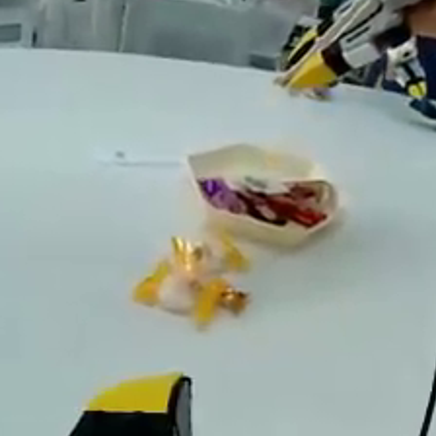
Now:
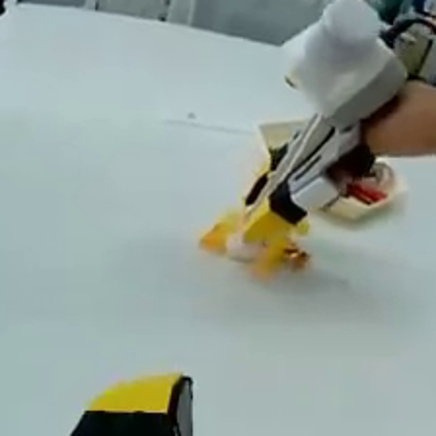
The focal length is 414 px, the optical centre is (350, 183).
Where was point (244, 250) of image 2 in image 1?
[176, 300]
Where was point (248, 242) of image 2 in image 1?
[182, 288]
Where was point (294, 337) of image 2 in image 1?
[242, 385]
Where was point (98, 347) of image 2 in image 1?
[46, 419]
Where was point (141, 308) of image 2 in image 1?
[83, 373]
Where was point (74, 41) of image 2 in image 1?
[6, 84]
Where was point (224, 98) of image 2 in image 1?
[158, 127]
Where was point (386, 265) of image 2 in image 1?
[335, 291]
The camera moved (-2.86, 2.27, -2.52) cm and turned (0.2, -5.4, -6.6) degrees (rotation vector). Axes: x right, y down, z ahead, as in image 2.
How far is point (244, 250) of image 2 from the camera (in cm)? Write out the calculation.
Match in image 1: (176, 300)
Lens distortion: too large to triangulate
Estimated depth ≈ 35.9 cm
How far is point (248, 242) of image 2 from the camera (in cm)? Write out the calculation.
Match in image 1: (182, 288)
Lens distortion: too large to triangulate
Estimated depth ≈ 34.6 cm
